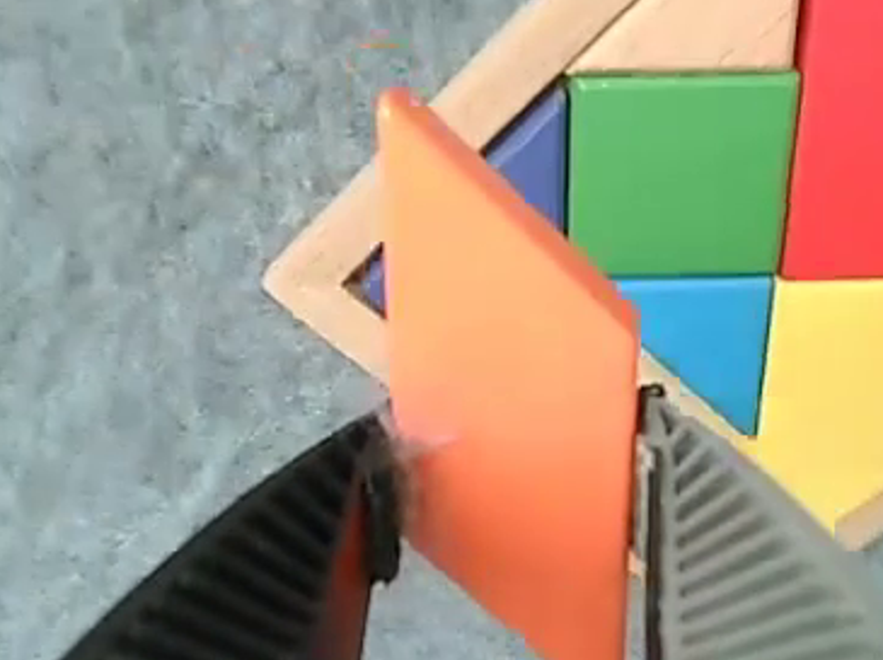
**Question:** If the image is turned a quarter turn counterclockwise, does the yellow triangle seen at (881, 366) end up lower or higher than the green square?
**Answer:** Higher.

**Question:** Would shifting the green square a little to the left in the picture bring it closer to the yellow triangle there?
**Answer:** No.

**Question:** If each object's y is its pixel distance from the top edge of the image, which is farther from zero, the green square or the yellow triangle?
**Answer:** The yellow triangle.

